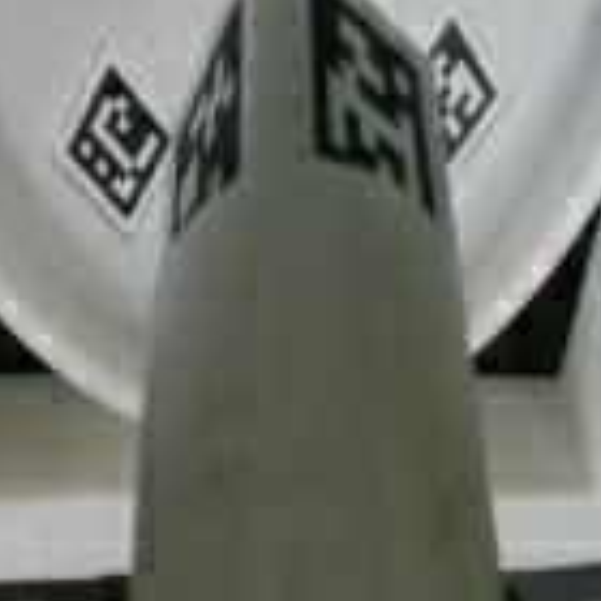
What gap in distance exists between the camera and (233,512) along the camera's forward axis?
0.226ft

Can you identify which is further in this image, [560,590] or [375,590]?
[560,590]

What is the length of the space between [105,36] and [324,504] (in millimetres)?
121

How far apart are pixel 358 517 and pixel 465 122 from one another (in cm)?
13.5

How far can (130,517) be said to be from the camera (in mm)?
195

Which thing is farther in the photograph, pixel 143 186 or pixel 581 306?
pixel 581 306

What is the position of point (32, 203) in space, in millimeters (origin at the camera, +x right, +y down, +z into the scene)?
(-73, -15, 180)

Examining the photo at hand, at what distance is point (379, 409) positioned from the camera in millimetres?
73

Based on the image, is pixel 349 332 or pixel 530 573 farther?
pixel 530 573

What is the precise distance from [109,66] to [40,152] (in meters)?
0.024

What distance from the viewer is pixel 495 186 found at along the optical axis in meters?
0.199

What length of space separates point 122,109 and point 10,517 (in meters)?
0.074

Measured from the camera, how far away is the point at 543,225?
0.194m

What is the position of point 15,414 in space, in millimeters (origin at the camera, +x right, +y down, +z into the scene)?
(-85, 19, 198)

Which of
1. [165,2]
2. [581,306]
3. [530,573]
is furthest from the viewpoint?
[530,573]

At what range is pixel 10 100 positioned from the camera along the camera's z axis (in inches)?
6.69

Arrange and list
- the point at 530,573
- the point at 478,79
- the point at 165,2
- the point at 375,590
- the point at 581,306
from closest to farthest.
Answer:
the point at 375,590, the point at 165,2, the point at 478,79, the point at 581,306, the point at 530,573

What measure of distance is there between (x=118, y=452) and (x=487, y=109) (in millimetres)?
119

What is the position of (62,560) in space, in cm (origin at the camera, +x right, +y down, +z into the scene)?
(-7.0, 4.3, 19.6)

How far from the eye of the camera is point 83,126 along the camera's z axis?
6.89 inches

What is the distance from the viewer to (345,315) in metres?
0.076

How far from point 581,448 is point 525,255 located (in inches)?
1.94

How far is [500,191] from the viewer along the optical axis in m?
0.200
